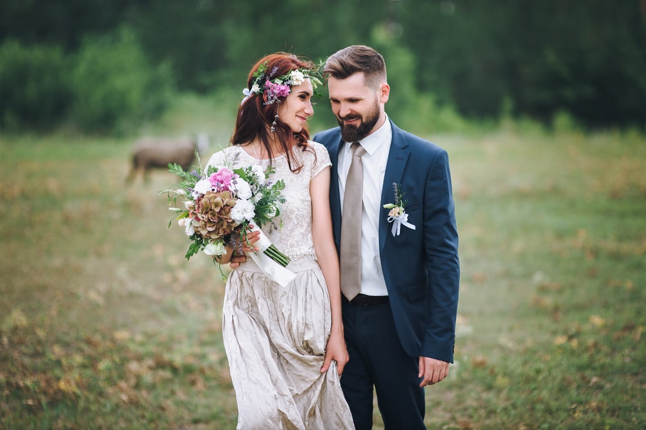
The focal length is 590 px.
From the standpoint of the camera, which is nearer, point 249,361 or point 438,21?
point 249,361

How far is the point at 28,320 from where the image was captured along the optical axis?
648cm

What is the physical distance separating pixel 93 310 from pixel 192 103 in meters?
23.8

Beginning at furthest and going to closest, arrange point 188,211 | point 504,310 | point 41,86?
point 41,86 → point 504,310 → point 188,211

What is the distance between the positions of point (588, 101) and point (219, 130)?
17364mm

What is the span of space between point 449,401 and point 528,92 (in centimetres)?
2955

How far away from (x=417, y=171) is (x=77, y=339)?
173 inches

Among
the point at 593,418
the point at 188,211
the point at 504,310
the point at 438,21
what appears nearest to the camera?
the point at 188,211

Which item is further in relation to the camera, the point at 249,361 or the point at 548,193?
the point at 548,193

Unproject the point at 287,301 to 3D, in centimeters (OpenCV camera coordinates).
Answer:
(-21, 50, 338)

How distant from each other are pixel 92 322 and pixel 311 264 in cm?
415

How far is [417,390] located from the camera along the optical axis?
353cm

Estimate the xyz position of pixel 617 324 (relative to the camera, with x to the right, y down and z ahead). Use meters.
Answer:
(3.11, 1.16, 6.25)

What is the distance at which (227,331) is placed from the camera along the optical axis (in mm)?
3336

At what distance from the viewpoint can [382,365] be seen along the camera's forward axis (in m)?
3.48

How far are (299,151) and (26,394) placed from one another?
3.31 metres

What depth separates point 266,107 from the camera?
3.49m

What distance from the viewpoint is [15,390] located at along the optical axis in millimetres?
4980

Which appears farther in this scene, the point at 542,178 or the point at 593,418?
the point at 542,178

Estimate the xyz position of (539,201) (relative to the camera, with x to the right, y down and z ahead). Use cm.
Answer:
(459, -29, 1255)

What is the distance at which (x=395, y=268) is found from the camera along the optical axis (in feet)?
11.2

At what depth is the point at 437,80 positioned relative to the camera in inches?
1374

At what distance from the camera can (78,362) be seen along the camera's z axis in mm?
5535
